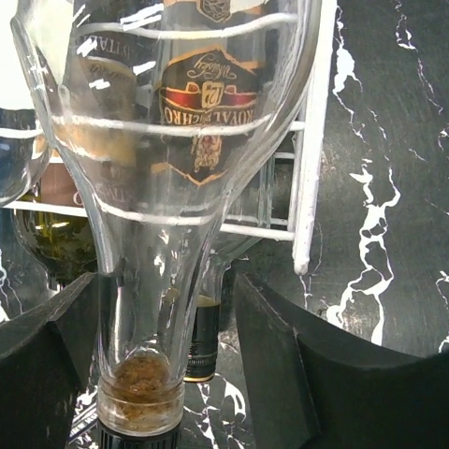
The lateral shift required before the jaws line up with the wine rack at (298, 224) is 0.042 meters to the right.
